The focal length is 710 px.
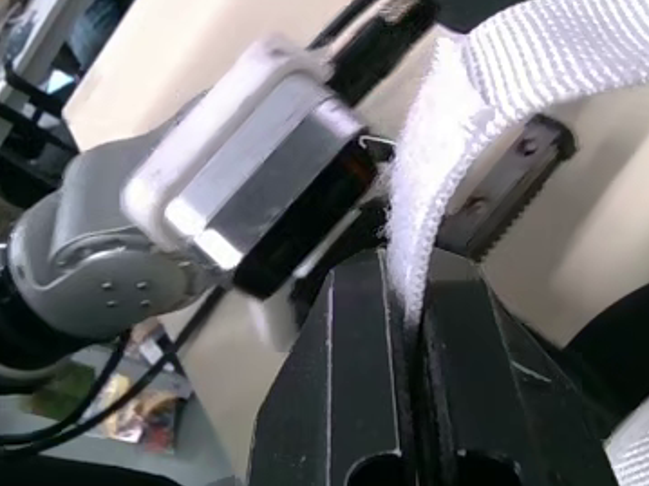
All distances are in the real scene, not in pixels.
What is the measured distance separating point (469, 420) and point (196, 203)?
10.5 cm

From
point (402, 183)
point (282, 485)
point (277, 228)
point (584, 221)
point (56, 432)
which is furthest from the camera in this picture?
point (56, 432)

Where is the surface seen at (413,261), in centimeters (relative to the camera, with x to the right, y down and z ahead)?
(1.0, 0.2, 7.8)

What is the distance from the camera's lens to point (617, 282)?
0.649 ft

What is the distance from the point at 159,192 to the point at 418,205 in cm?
9.4

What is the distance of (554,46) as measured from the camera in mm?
69

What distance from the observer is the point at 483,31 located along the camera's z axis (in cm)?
7.4

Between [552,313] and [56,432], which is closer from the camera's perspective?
[552,313]

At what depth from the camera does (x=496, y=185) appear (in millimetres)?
184

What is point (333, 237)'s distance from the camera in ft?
0.550

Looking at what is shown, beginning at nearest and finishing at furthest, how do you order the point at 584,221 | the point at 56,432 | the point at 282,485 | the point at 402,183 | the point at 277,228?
the point at 282,485 < the point at 402,183 < the point at 277,228 < the point at 584,221 < the point at 56,432

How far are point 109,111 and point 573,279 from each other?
0.496 m

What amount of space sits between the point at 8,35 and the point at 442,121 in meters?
1.464

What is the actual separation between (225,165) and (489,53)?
0.304 feet

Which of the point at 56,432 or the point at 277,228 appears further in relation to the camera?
the point at 56,432

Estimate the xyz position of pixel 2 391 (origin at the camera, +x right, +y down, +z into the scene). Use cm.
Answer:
(-13.3, 6.1, 29.8)

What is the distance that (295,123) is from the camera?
15.4cm

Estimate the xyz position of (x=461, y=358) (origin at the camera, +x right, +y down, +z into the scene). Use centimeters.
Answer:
(1.4, 1.1, 7.0)

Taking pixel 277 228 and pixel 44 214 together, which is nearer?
pixel 277 228

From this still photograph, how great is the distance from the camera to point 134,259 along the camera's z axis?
237mm

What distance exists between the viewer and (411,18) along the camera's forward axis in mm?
161

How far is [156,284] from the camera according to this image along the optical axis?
0.248 m

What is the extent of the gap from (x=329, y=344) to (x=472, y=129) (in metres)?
0.026
